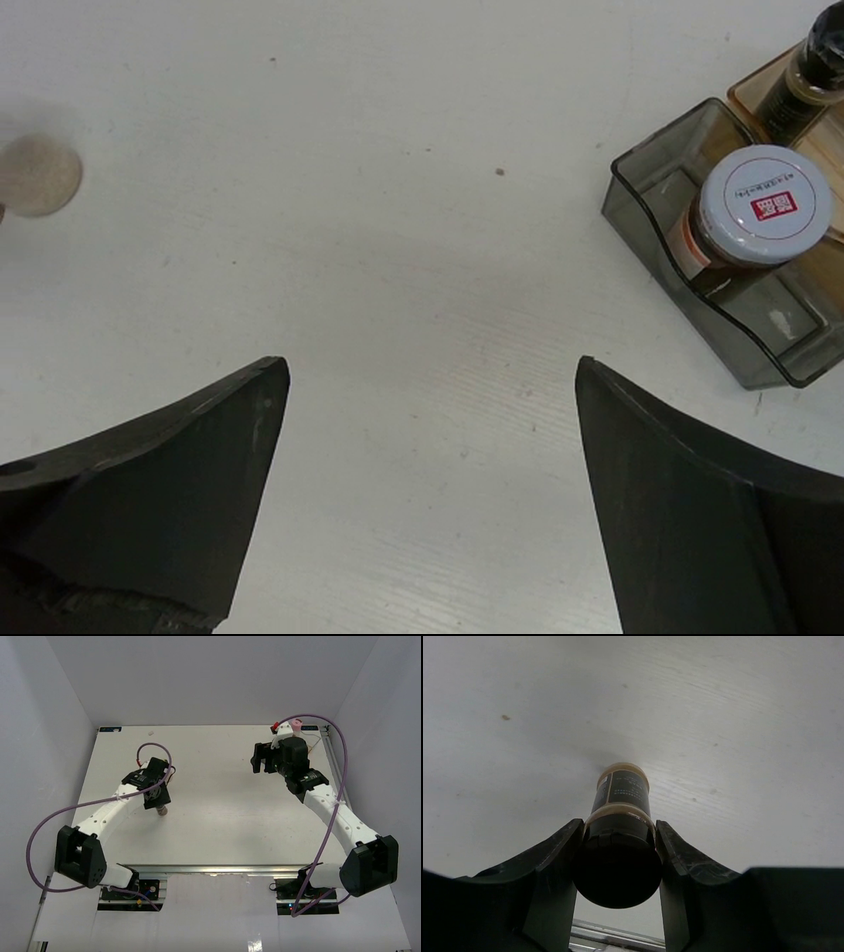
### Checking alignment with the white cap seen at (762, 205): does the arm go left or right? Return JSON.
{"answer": "right"}

